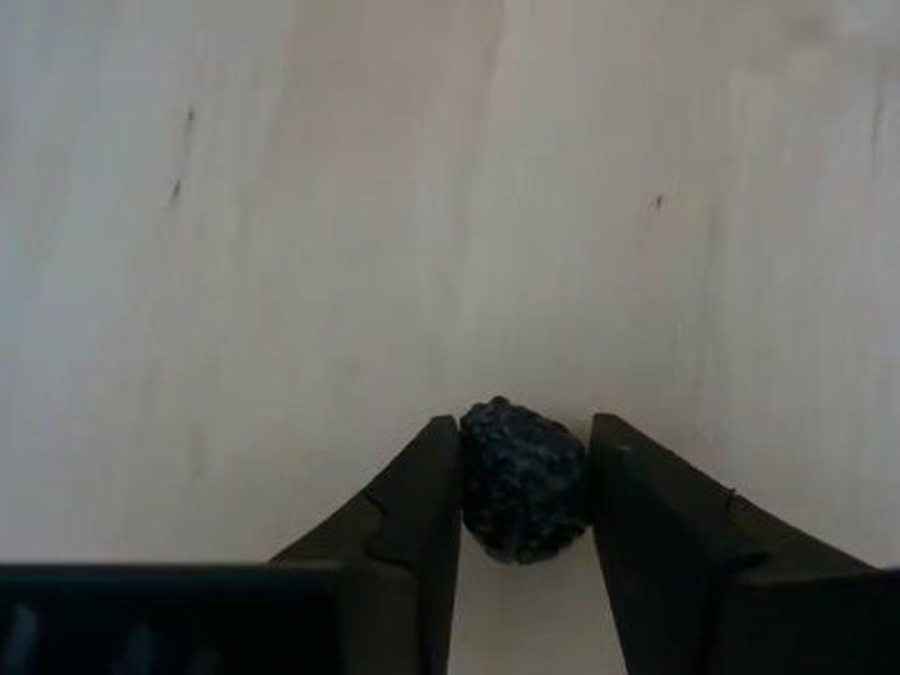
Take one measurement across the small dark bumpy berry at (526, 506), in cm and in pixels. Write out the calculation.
Actual size ~ 2.4 cm
Opposite edges: (523, 408), (529, 564)
Size in pixels = sqrt((529 - 523)**2 + (564 - 408)**2) = 156 px
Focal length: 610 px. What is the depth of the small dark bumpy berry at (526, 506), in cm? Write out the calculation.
Distance = focal length * actual size / size in pixels = 610 * 2.4 / 156 = 9.4 cm
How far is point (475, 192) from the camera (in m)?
0.13
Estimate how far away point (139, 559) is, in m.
0.12
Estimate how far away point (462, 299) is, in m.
0.12
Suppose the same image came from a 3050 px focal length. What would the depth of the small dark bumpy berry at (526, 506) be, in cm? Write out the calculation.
Distance = focal length * actual size / size in pixels = 3050 * 2.4 / 156 = 46.9 cm
